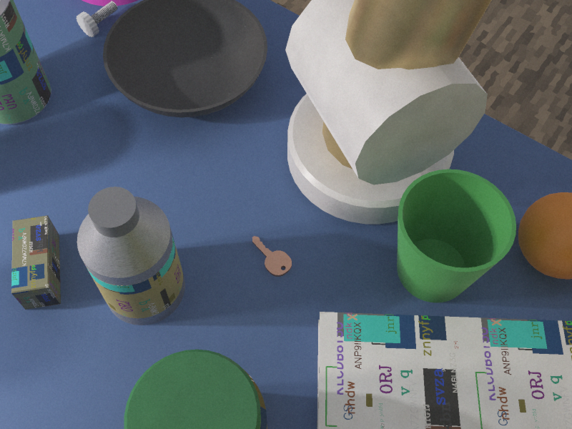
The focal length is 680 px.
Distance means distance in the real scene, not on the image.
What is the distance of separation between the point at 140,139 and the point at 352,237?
0.691 ft

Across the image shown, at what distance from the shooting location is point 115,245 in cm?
43.9

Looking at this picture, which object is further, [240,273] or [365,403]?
[240,273]

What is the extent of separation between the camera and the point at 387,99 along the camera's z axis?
1.483ft

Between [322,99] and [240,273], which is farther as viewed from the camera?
[240,273]

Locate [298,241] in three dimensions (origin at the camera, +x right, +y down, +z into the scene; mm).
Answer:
(10, 22, 564)

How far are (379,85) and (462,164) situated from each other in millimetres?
179

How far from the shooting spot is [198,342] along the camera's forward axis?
520 mm

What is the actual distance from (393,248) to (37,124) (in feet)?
1.106

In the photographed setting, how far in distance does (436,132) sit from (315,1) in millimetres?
130

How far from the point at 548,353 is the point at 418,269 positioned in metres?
0.118

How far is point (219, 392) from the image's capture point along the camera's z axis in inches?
15.75

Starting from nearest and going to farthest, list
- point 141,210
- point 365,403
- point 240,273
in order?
point 141,210 < point 365,403 < point 240,273

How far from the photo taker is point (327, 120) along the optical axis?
507 millimetres

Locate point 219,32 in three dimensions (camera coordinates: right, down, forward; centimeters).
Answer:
(-6.4, -17.6, 66.0)

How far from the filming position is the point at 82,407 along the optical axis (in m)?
0.495

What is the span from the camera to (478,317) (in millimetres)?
533

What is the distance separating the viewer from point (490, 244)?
1.666 ft

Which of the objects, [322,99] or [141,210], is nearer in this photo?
[141,210]

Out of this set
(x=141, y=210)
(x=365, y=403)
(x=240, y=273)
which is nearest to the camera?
(x=141, y=210)

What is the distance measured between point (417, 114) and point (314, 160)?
12.2 centimetres

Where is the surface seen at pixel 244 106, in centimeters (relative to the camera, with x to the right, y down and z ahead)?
(-3.8, -10.0, 63.3)

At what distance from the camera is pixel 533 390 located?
0.488 meters
